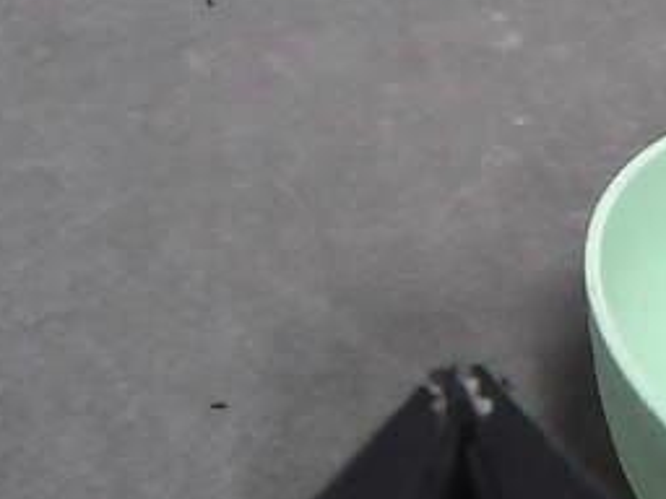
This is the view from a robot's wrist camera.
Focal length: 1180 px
### What's the 3D distance the surface at (x=191, y=367) to the surface at (x=212, y=448)?
approx 1.2 in

### Give me the depth of the surface at (x=264, y=68).
Roughly 18.1 in.

### how far away is the surface at (x=295, y=222) from the camera in this shot
Around 14.8 in.

### what depth is the surface at (x=388, y=144) at
I'd estimate 16.1 in.

### Is it the surface at (x=542, y=313) or the surface at (x=591, y=63) that's closer to the camera?
The surface at (x=542, y=313) is nearer.

### I'd like the distance from the camera to the surface at (x=191, y=367).
The surface at (x=191, y=367) sits about 12.7 in away.

